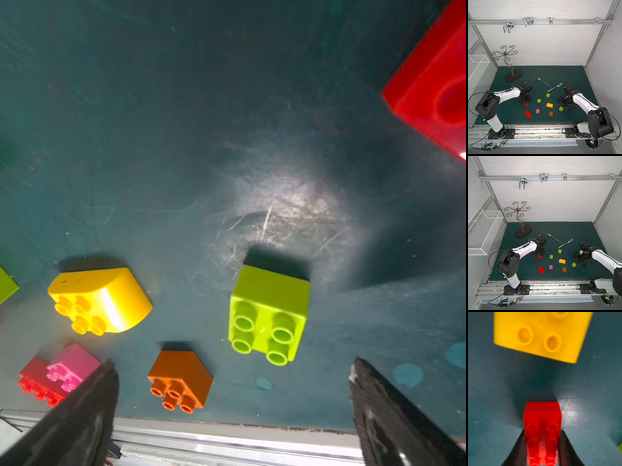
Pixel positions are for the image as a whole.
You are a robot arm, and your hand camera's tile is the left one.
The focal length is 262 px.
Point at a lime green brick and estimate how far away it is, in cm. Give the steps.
Location: (268, 315)
Edges: (258, 350), (277, 272)
Span in pixels = sqrt((277 - 258)^2 + (350 - 272)^2) = 80 px
Actual span ≈ 3.5 cm
Distance = focal length * actual span / span in pixels = 262 * 3.5 / 80 = 11.5 cm
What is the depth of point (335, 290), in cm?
11.3
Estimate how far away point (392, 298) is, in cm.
10.6
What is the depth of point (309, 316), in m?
0.126
